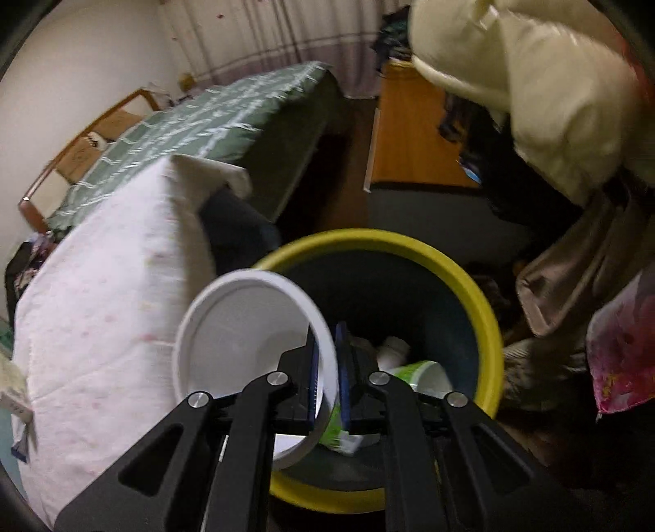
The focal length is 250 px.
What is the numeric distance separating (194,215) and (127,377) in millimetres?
238

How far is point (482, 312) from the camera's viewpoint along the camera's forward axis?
0.16m

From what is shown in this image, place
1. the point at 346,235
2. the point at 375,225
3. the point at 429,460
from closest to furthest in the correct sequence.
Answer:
the point at 429,460, the point at 346,235, the point at 375,225

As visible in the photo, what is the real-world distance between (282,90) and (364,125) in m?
1.11

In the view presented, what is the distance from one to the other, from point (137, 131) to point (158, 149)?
1.14 metres

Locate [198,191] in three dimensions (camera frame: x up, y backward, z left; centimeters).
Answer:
(12.2, -35.2, 20.1)

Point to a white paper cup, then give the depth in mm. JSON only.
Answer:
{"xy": [245, 351], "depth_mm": 142}

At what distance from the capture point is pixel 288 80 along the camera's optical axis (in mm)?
1163

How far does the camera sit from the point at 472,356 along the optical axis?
0.16 meters

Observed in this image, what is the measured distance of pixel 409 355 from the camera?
299mm

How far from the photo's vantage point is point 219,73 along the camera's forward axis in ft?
6.89

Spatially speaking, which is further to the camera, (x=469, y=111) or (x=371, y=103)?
(x=371, y=103)

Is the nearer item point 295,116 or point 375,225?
point 375,225

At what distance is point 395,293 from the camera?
0.25 metres

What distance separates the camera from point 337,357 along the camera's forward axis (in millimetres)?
98

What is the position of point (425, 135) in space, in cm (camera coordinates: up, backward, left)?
(33.8, -54.2, -25.9)

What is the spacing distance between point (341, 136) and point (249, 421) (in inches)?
82.76

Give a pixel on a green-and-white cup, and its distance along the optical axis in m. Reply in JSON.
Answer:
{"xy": [425, 370], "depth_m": 0.186}

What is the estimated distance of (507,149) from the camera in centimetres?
20.1
